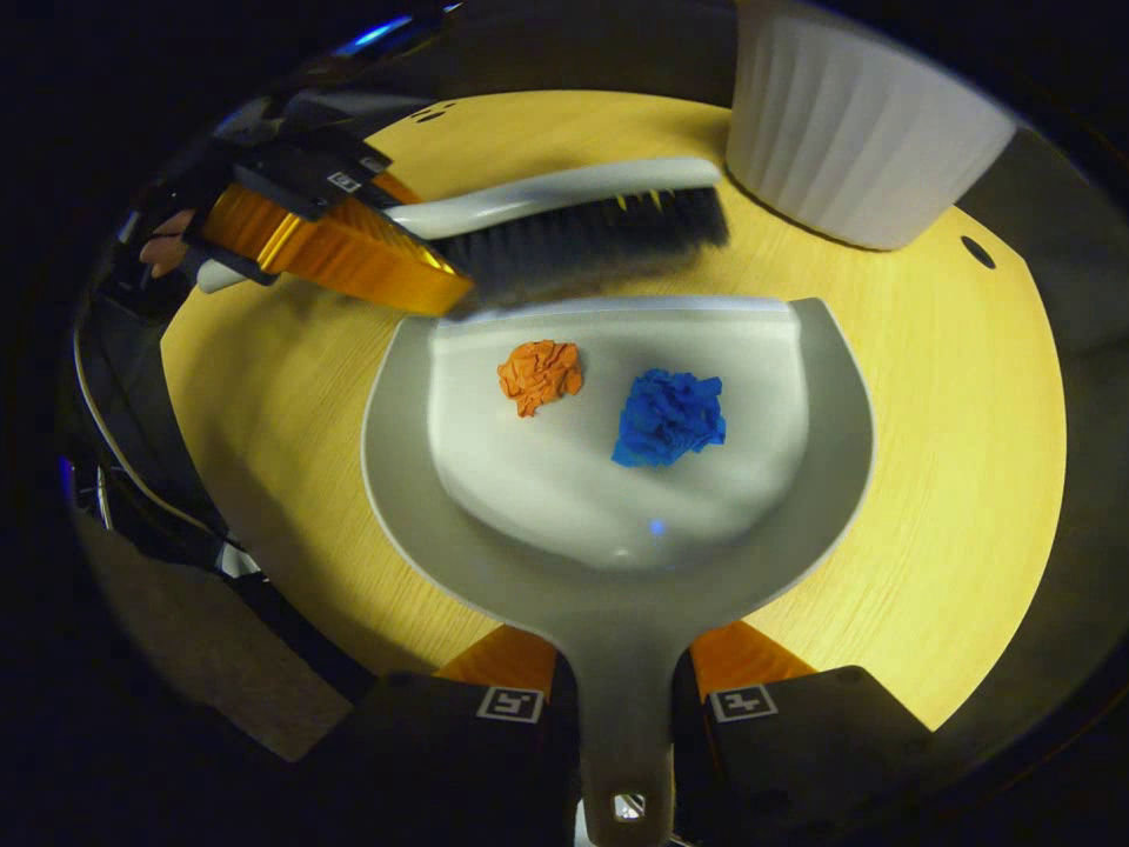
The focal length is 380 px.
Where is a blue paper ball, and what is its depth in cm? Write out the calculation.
Position in the image: (669, 415)
Edges: (620, 417), (726, 421)
Span in pixels = √((726 − 620)² + (421 − 417)²) = 106 px
Actual span ≈ 4.8 cm
Depth = focal length × actual span / span in pixels = 380 × 4.8 / 106 = 17.2 cm
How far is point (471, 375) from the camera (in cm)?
18.2
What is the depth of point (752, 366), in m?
0.175
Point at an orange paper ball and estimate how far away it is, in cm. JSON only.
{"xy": [540, 373], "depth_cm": 17.5}
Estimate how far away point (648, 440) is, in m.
0.163
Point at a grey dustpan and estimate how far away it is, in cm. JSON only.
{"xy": [619, 518], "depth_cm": 16.3}
